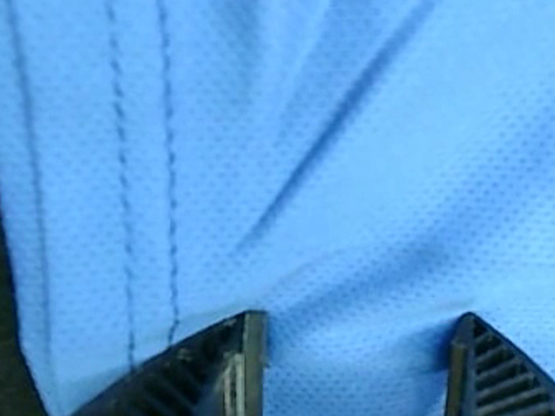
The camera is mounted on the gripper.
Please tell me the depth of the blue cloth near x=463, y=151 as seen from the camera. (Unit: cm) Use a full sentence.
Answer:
Measured from the camera, the blue cloth near x=463, y=151 is 13 cm away.
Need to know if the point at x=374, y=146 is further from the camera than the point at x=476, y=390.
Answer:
Yes.
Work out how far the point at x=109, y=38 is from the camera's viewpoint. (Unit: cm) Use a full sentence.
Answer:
The camera sees the point at x=109, y=38 at a depth of 12 cm.
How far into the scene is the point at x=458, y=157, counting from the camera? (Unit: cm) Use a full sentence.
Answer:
In camera coordinates, the point at x=458, y=157 has a depth of 13 cm.
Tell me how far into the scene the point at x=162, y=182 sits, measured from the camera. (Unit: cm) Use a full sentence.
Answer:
The distance from the camera to the point at x=162, y=182 is 13 cm.
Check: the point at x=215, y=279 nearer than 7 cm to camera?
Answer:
No.
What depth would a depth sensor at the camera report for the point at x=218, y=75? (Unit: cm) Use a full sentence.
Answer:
Along the camera's viewing axis, the point at x=218, y=75 is 12 cm out.
